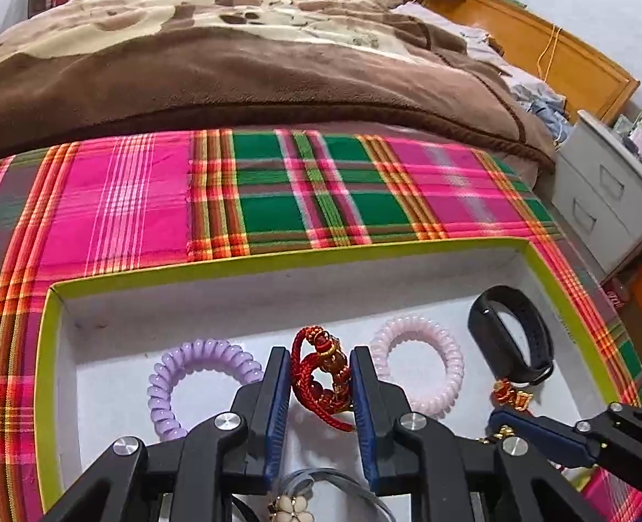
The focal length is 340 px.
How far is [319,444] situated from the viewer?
12.6cm

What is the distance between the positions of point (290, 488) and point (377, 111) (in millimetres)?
604

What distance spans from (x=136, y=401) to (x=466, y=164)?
0.35 meters

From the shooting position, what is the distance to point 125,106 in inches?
16.56

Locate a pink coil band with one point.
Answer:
(419, 363)

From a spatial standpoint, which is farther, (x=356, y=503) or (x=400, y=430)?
(x=356, y=503)

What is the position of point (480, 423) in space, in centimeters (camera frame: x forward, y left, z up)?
(14.5, -8.2, -8.3)

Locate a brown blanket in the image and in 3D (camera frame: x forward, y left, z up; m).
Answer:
[215,71], at (0.486, 0.177, 0.321)

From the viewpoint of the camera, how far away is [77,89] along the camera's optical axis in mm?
379

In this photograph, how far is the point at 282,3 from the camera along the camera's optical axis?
95.0cm

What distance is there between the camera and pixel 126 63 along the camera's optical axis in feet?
1.43

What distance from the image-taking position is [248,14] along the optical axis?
0.72 meters

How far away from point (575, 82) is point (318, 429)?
62.23 inches

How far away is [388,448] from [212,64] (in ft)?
1.99

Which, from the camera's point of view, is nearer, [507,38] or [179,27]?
[179,27]

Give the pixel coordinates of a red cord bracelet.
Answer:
[320, 373]

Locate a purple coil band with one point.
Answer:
(199, 379)

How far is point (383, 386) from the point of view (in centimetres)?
9.6

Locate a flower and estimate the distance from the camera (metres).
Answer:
(293, 516), 0.094 metres

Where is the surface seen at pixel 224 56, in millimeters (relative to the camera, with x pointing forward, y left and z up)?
(512, 174, 369)

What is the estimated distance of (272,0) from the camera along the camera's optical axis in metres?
0.95

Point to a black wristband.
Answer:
(513,330)

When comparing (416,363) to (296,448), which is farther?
(416,363)
